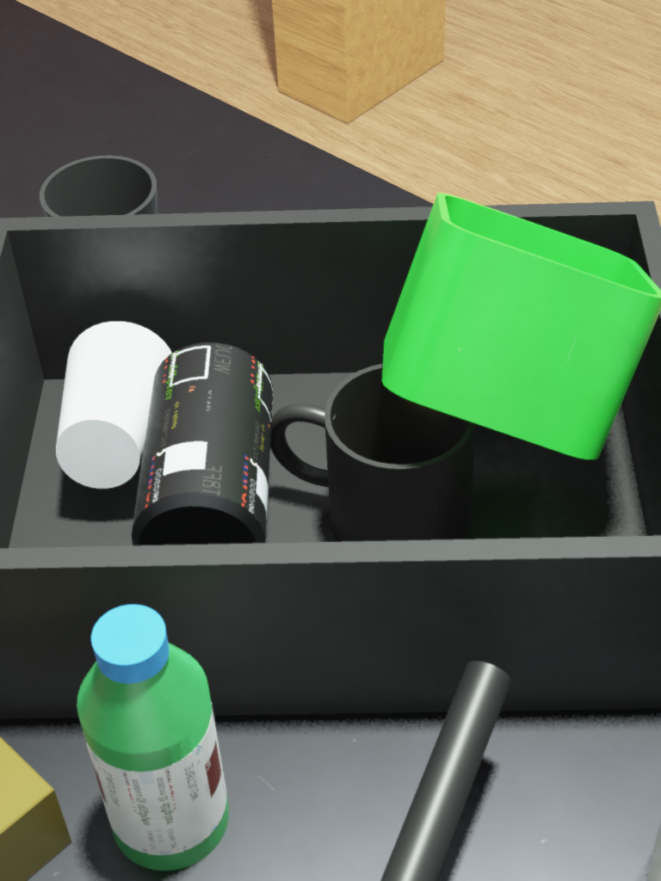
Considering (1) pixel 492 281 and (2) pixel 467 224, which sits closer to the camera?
(1) pixel 492 281

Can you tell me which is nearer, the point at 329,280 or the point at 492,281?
the point at 492,281

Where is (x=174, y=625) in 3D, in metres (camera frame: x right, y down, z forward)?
(-0.073, 0.086, 0.669)

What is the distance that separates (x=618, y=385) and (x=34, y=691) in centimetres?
32.3

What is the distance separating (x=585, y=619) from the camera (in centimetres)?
66.3

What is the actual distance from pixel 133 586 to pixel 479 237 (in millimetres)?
226

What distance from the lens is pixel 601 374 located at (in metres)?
0.680

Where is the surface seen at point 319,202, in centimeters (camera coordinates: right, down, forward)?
(-0.8, -17.0, 102.1)

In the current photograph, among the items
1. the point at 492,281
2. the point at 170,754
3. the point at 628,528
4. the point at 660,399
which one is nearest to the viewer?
the point at 170,754

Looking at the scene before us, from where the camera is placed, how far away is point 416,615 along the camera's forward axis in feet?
2.173

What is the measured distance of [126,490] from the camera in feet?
2.718

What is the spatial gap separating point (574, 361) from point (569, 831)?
221 mm

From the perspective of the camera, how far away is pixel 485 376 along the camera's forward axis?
26.89 inches

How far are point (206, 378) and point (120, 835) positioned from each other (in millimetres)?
233

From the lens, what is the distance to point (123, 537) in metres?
0.804

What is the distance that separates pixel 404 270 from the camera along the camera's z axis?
2.732ft

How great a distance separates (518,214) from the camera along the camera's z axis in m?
0.806
